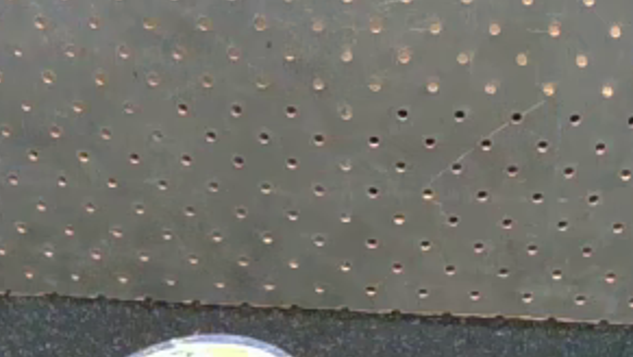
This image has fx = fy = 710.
(1) Would you say the surface at [447, 35] sits under 10 cm away from the camera?
Solution: no
(2) From where the camera is, is the surface at [631, 46] the more distant one compared to the surface at [209, 210]?
Solution: no
(3) How far off is the surface at [209, 210] from the surface at [447, 35] in cm? Round it.
Solution: 14
